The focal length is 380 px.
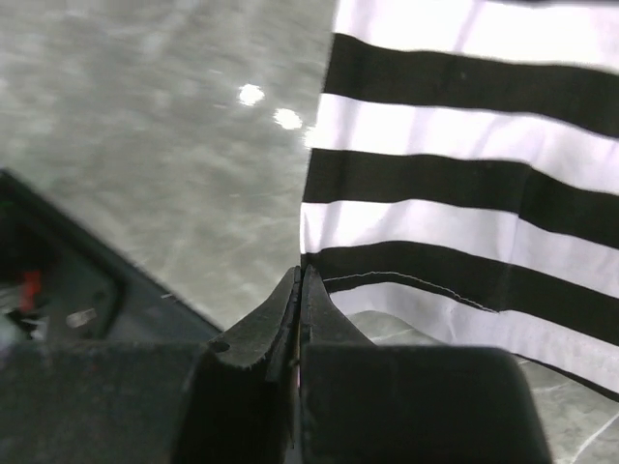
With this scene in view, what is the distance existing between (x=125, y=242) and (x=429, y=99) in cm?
19.3

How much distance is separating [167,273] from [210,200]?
0.060 meters

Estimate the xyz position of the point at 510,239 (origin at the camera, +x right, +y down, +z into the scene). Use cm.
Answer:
(8.1, 0.4, 15.8)

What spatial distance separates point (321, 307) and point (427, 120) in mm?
96

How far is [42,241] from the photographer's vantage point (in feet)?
0.804

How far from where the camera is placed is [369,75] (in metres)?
0.157

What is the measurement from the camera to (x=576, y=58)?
0.436 feet

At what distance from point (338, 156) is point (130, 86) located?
0.392 ft

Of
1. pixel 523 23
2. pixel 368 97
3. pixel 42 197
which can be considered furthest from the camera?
pixel 42 197

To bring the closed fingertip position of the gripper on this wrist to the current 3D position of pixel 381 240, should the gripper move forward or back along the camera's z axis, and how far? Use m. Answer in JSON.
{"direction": "forward", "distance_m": 0.026}

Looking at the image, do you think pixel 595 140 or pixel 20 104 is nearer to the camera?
pixel 595 140

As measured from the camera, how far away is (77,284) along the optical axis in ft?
0.806

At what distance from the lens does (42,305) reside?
26.4 cm

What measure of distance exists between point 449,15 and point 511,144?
0.178 ft

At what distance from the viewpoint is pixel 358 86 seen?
160 millimetres

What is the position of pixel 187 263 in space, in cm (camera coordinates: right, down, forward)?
(-7.6, 1.9, 22.3)

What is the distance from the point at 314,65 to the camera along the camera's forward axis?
0.165 m

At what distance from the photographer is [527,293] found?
0.534ft

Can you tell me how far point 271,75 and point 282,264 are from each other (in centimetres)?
9.3

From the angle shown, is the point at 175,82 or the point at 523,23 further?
the point at 175,82

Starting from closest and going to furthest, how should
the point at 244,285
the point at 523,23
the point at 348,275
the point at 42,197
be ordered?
the point at 523,23 → the point at 348,275 → the point at 244,285 → the point at 42,197

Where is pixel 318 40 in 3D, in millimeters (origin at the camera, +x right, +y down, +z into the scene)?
(1, -81, 161)

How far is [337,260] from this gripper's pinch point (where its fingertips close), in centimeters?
3.5

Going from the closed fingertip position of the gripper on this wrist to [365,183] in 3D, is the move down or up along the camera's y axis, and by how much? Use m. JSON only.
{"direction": "up", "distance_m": 0.040}

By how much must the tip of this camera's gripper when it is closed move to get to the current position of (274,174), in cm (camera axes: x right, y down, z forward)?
(-1.6, -4.6, 3.7)

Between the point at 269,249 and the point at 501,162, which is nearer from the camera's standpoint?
the point at 501,162

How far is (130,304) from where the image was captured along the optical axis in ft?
0.810
